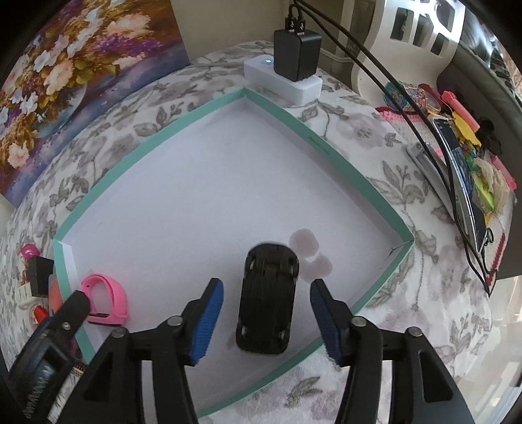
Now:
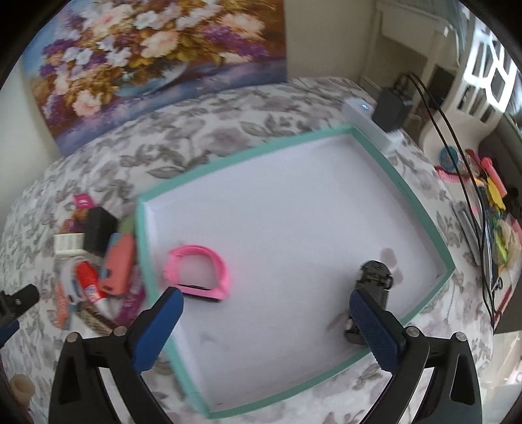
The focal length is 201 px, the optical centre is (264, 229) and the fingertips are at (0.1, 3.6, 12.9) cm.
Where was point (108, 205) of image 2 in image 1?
[46, 248]
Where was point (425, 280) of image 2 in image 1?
[371, 261]
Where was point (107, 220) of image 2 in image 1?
[44, 264]
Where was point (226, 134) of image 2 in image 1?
[121, 144]
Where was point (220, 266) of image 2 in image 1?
[111, 291]
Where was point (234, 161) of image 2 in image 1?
[121, 171]
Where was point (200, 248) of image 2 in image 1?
[97, 276]
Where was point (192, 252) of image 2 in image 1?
[95, 281]
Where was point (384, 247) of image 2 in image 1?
[297, 229]
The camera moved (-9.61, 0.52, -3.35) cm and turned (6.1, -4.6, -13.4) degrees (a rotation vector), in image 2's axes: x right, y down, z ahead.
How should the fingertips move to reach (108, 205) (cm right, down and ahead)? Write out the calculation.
Same point in image 1: (46, 248)
Lens distortion: too large to triangulate
Depth by eye ≈ 22.5 cm
Right of the camera ≈ -22.6 cm
Down from the camera ≈ -3.5 cm
From the fingertips = (right, down, depth) - fingertips = (-22.6, -3.5, 22.5) - (0.1, 3.6, 12.9) = (-22.7, -7.1, 9.6) cm
Between the fingers? no
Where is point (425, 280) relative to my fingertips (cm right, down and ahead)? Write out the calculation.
Same point in image 1: (371, 261)
Lens distortion: too large to triangulate
Depth by eye ≈ 17.4 cm
Right of the camera ≈ 18.8 cm
Down from the camera ≈ 5.9 cm
From the fingertips = (right, down, depth) - fingertips = (18.8, 5.9, 17.4) - (0.1, 3.6, 12.9) = (18.7, 2.3, 4.5) cm
Between the fingers? no
